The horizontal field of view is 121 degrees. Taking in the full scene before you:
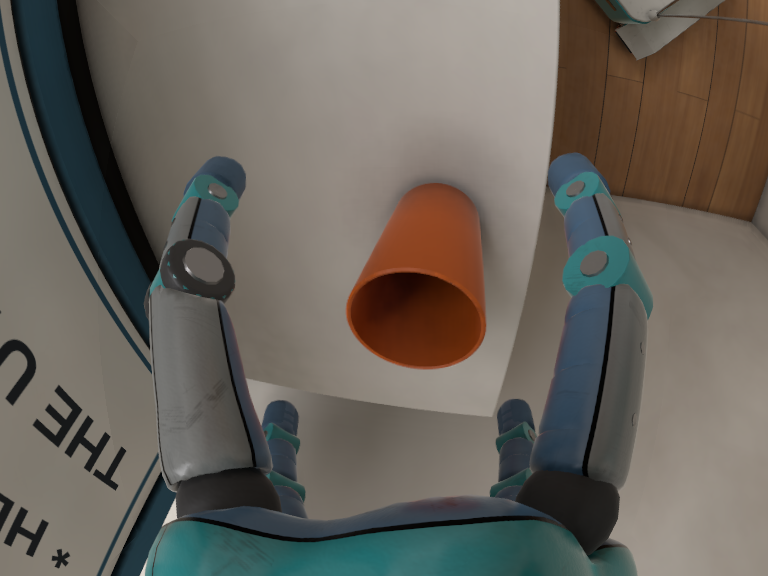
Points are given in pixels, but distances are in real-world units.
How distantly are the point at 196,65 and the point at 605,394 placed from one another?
0.255 meters

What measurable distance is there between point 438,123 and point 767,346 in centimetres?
92.5

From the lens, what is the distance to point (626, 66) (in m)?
0.772

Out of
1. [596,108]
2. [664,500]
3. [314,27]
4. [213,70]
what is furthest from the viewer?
[596,108]

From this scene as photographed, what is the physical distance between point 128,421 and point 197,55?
1.031 feet

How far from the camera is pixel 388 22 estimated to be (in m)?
0.150

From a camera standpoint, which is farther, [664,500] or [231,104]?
[664,500]

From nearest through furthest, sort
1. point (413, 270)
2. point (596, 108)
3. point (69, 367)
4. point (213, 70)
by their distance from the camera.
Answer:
point (413, 270), point (213, 70), point (69, 367), point (596, 108)

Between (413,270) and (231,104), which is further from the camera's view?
(231,104)

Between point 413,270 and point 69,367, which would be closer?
point 413,270

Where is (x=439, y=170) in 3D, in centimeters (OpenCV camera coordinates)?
(3.1, -6.7, 19.8)

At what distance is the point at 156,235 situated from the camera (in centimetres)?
28.4

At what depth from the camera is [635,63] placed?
0.755m

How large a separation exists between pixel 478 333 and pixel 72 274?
29.2 cm

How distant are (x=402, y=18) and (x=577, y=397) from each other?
0.182 meters

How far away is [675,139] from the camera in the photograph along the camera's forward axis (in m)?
0.851

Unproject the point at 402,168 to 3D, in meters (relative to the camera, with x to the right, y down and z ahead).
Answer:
(0.011, -0.069, 0.202)

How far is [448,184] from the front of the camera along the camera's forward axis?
0.202m

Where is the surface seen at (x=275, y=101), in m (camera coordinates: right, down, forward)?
(-0.064, -0.110, 0.189)

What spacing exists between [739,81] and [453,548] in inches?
57.92

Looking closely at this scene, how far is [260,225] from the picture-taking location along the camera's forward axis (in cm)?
25.2

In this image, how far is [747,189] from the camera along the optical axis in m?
0.834

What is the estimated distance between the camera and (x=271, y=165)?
0.715ft
